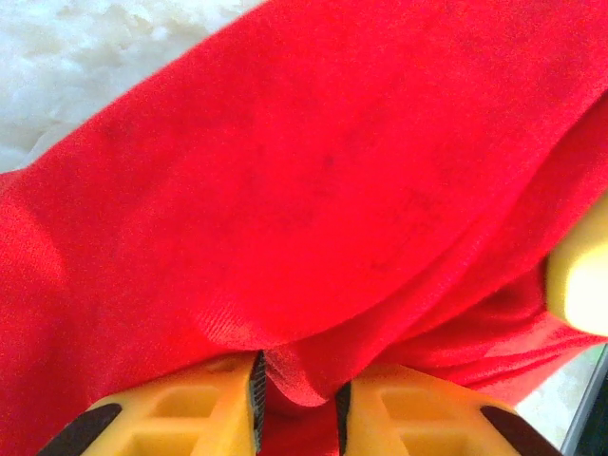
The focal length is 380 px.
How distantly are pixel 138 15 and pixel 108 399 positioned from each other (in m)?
0.350

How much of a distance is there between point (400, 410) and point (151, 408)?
0.046 metres

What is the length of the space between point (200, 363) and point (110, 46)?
12.38 inches

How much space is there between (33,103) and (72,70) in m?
0.040

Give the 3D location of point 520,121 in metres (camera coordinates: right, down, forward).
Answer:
(0.036, -0.018, 0.061)

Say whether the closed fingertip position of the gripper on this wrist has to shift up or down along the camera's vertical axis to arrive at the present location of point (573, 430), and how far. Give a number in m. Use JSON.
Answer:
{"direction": "down", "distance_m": 0.135}

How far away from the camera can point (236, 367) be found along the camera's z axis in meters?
0.081

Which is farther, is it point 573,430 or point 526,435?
point 573,430

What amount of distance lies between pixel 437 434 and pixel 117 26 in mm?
368

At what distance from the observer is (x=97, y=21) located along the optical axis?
306 millimetres

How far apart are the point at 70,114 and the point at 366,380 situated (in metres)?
0.292

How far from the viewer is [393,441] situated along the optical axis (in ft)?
0.181

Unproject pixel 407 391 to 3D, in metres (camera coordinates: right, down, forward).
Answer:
(0.021, 0.031, 0.071)

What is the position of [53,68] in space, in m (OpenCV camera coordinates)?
(-0.185, -0.123, 0.280)

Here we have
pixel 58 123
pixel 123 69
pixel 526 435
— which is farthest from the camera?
pixel 123 69

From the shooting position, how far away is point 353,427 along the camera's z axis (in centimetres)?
6.7

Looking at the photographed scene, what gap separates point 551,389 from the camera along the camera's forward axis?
1.057 ft

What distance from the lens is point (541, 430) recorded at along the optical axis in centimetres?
30.4

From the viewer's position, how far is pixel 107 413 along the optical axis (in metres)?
0.062

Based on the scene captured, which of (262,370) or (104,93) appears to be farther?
(104,93)

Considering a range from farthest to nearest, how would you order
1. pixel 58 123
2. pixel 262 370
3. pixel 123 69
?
pixel 123 69 → pixel 58 123 → pixel 262 370

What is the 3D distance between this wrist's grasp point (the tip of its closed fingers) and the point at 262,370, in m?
0.012

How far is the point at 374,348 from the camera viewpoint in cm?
7.2

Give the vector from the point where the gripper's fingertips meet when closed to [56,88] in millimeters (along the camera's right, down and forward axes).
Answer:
(-181, -140, 182)

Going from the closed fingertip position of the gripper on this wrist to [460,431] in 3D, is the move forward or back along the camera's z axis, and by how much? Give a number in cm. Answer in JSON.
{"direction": "back", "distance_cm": 3.6}

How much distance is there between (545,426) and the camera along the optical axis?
1.009 ft
